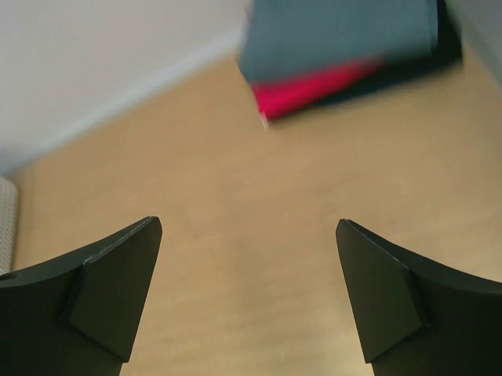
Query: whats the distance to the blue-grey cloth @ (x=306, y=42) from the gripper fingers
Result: Approx. 41.2 cm
